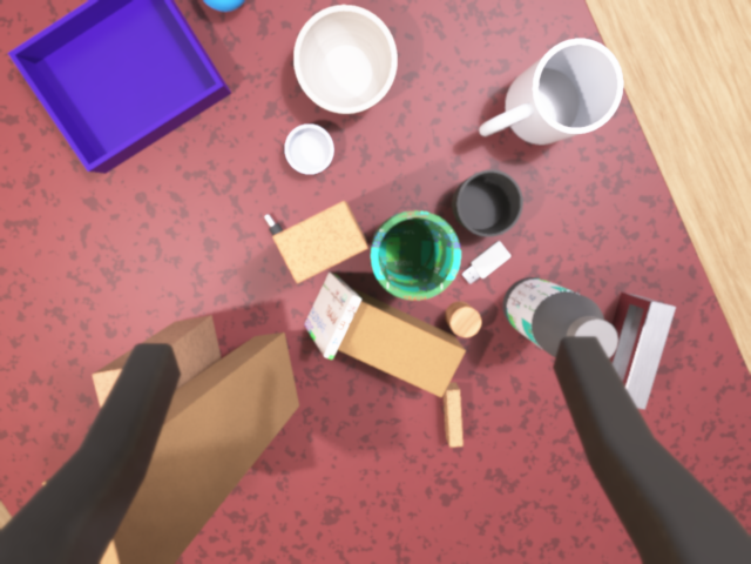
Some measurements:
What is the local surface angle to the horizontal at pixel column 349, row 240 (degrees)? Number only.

0

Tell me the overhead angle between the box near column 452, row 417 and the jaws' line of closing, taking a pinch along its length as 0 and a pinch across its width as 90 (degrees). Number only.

86

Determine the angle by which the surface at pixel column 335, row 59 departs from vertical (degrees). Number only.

90

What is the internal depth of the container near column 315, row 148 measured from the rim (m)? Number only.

0.020

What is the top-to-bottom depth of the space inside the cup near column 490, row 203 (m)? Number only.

0.038

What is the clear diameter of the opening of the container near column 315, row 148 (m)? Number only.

0.036

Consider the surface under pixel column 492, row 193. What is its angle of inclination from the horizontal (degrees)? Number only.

0

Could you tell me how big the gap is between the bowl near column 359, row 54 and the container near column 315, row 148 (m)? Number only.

0.017

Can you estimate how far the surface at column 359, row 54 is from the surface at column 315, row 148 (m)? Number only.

0.088

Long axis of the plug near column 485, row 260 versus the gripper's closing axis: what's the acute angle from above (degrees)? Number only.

38

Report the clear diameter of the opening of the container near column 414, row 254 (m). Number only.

0.056

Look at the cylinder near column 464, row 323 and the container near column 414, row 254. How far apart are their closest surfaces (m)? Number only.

0.038

